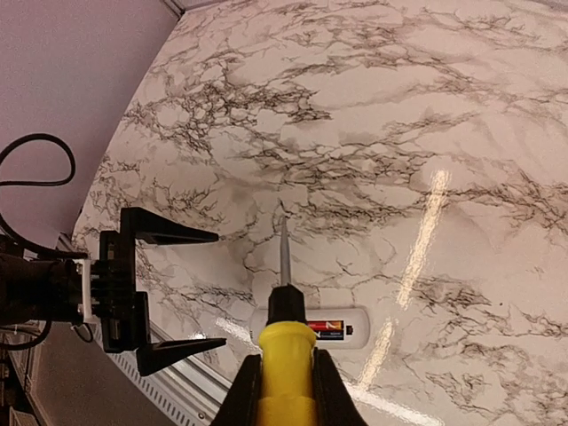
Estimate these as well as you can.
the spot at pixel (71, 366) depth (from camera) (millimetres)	529
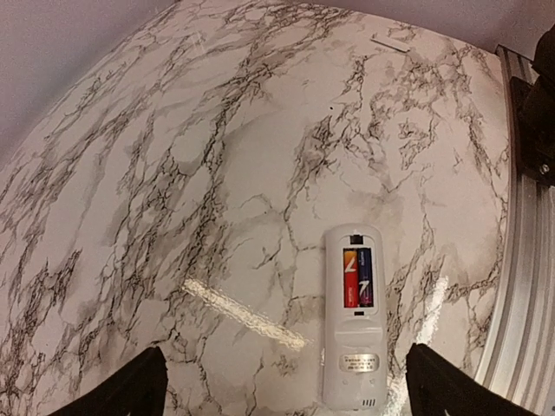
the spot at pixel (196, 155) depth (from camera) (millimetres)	300
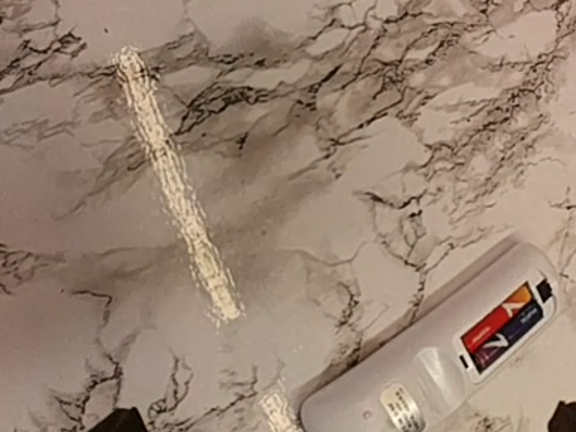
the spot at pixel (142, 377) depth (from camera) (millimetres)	190
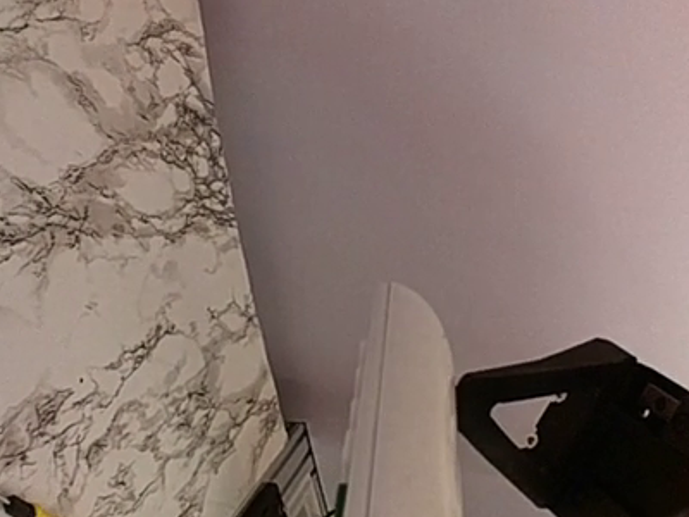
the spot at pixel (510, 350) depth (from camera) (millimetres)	633
